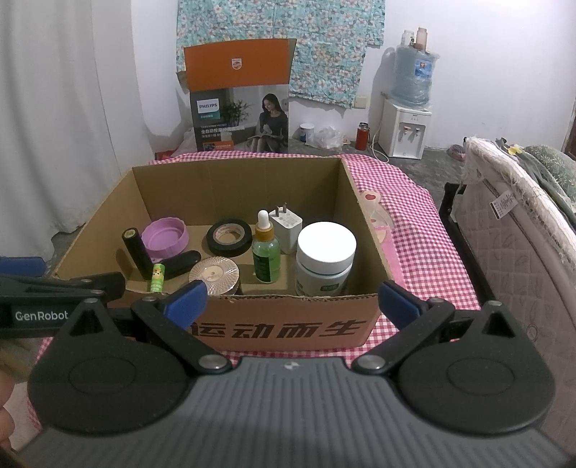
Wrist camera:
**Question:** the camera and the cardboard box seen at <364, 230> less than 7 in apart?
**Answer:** no

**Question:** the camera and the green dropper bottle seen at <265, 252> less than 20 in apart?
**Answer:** yes

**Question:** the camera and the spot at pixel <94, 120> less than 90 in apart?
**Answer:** yes

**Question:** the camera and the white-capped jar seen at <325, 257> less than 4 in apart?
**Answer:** no

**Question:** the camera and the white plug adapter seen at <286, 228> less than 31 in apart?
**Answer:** yes

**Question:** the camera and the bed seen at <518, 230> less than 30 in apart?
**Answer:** yes

